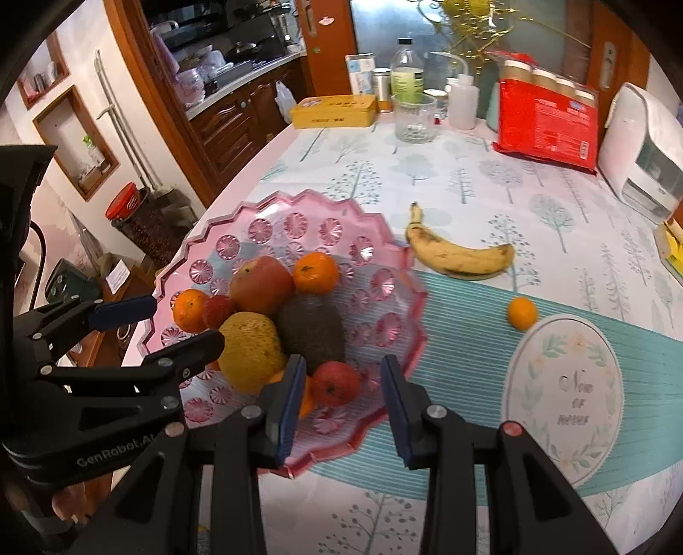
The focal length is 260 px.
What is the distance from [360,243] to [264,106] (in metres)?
1.650

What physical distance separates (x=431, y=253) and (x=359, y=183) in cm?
18.2

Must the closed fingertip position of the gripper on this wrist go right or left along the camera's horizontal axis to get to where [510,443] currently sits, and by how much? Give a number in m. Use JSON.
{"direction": "right", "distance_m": 0.050}

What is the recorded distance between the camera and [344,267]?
26.6 cm

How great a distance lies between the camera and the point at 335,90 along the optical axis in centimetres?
56.6

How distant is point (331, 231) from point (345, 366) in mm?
148

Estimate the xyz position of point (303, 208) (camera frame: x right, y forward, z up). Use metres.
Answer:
(-0.043, 0.275, 0.094)

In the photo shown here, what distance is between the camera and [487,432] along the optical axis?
0.067 meters

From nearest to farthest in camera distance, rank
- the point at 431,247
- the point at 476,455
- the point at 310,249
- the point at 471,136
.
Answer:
the point at 476,455, the point at 431,247, the point at 310,249, the point at 471,136

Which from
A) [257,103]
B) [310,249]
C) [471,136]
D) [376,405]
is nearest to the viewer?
[376,405]

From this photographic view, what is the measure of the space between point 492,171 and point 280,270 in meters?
0.392

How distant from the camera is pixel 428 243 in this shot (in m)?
0.267

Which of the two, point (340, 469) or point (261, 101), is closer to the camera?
point (340, 469)

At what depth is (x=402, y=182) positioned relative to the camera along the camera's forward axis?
14.37 inches

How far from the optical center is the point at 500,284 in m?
0.262

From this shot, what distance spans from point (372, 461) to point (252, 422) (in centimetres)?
17.2

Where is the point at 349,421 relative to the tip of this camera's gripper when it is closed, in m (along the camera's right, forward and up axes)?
(0.004, 0.037, -0.052)

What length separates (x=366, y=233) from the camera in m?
0.245

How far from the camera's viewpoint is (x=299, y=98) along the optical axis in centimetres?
160.5

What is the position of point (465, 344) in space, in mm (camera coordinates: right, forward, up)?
(122, 236, -51)

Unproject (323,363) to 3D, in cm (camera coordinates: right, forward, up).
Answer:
(-1.4, 18.9, -5.2)

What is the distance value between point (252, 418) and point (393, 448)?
17.5 cm

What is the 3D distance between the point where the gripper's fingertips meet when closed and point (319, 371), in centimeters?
6.0

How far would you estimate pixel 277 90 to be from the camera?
1.332 metres

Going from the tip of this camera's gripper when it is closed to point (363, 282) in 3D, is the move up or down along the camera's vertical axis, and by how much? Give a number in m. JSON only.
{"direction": "up", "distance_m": 0.047}

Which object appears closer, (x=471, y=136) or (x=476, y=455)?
(x=476, y=455)

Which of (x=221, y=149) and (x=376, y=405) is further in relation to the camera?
(x=221, y=149)
